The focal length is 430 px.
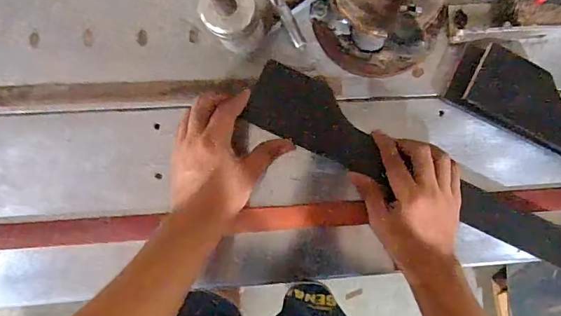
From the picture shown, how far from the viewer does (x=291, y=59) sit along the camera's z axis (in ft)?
1.724

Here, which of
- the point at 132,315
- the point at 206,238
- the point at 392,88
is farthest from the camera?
the point at 392,88

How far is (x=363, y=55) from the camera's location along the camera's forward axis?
1.703 ft

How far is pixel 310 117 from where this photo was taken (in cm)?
53.1

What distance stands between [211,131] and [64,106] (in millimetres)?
199

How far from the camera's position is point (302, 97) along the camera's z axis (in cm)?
53.0

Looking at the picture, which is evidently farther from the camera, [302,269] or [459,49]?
[302,269]

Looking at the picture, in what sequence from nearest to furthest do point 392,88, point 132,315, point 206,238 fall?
point 132,315 → point 206,238 → point 392,88

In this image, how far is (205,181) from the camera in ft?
1.574

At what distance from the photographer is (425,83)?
0.509 metres

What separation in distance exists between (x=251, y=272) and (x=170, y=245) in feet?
0.436

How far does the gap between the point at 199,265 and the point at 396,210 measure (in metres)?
0.217

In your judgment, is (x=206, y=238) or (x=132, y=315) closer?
(x=132, y=315)

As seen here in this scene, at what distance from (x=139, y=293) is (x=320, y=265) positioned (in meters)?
0.212

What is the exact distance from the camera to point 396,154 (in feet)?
1.584

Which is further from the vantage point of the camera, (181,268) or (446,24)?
(446,24)

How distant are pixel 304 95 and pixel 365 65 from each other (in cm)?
8.6

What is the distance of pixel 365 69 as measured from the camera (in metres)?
0.518

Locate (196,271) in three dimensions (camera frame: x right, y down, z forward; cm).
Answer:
(-7.9, 11.4, 46.3)

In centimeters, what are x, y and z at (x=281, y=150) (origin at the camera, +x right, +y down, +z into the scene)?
(0.5, -1.0, 53.8)

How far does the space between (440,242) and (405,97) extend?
7.21 inches

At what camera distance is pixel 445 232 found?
46.1cm

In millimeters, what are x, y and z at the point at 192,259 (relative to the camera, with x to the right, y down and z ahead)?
(-82, 101, 461)
